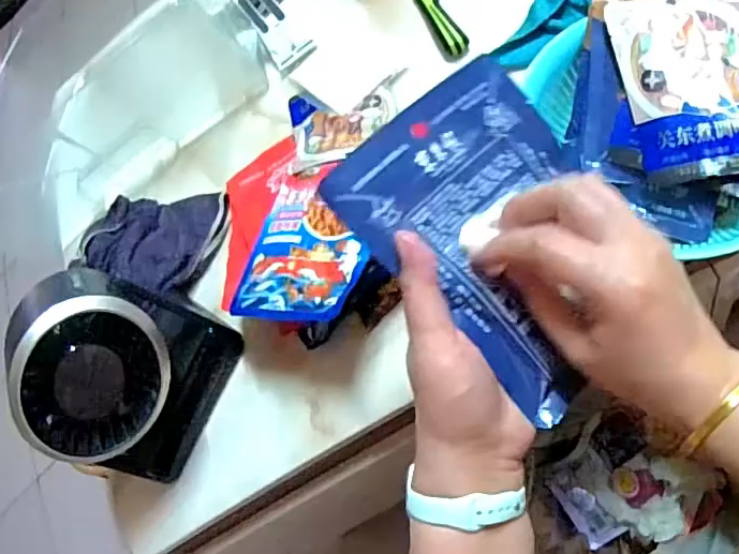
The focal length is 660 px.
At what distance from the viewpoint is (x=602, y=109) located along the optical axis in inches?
18.19

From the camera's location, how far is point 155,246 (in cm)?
66.2

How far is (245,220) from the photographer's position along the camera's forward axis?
61.0 centimetres

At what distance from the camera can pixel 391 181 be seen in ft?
1.12

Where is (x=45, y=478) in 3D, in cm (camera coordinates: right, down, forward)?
(-76.1, 39.0, 132.5)

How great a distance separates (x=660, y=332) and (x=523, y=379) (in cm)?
8.4

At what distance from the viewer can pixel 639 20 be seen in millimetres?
444

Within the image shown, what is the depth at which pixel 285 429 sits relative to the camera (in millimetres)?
575

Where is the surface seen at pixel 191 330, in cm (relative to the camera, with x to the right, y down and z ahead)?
(-16.6, 4.2, 59.8)

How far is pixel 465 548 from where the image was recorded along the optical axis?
324mm

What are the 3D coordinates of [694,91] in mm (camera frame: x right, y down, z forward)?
(218, -145, 420)

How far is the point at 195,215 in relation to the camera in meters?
0.68

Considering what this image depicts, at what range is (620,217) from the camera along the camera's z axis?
11.64 inches
